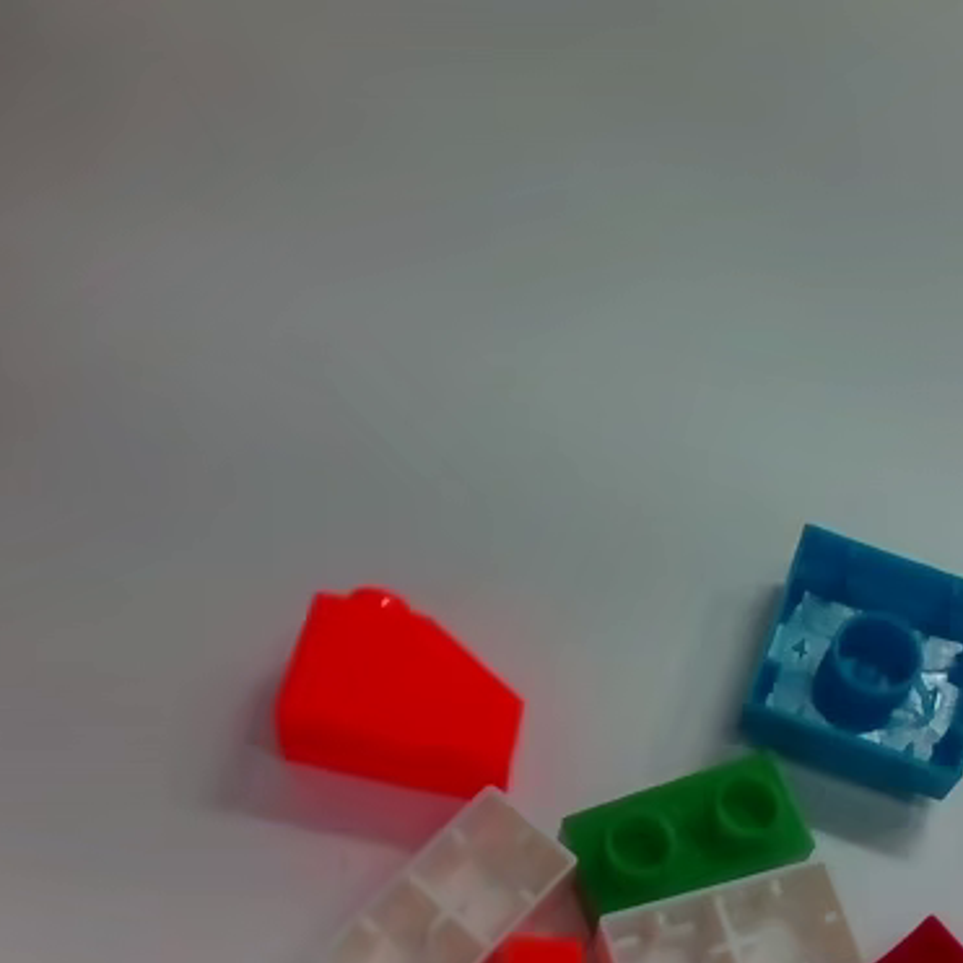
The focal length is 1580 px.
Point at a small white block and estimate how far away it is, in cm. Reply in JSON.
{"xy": [489, 868], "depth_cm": 19.8}
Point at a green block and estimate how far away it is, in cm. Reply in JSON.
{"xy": [725, 821], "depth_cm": 20.2}
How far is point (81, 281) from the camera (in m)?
0.244
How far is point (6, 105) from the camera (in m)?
0.257
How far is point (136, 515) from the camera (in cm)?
22.7
